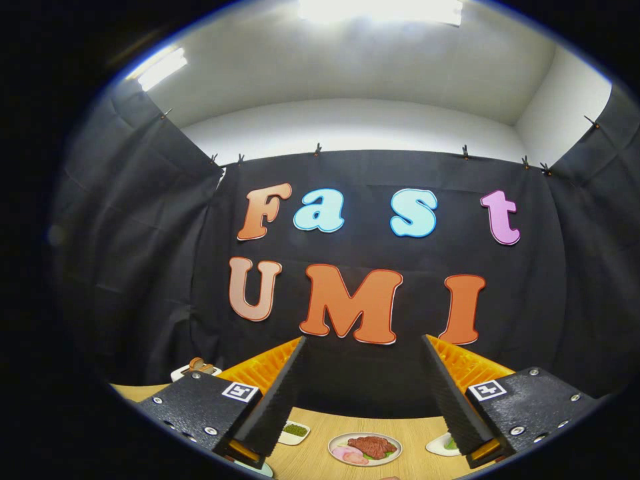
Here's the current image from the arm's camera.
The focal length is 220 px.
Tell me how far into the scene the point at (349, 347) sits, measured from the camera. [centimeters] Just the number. 69.0
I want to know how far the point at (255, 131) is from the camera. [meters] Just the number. 1.549
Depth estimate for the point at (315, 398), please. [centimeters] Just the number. 64.8
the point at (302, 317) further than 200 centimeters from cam No
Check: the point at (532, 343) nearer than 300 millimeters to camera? No
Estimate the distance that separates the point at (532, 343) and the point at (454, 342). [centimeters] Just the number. 37.9
